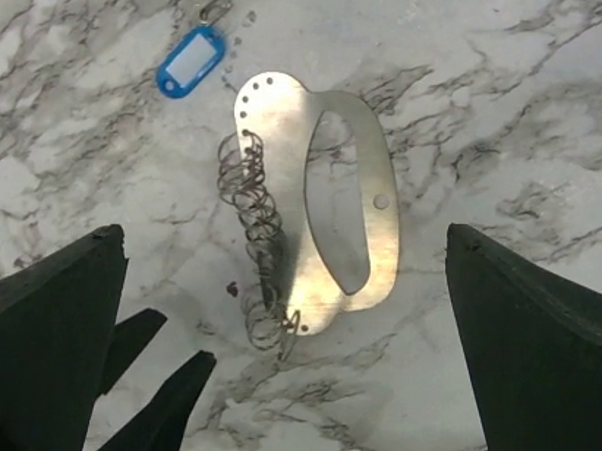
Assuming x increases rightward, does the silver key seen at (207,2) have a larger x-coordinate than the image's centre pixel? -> no
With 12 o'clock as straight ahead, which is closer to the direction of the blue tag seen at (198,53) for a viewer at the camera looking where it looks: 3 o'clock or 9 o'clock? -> 9 o'clock
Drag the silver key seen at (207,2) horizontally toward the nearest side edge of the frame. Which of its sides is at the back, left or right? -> right
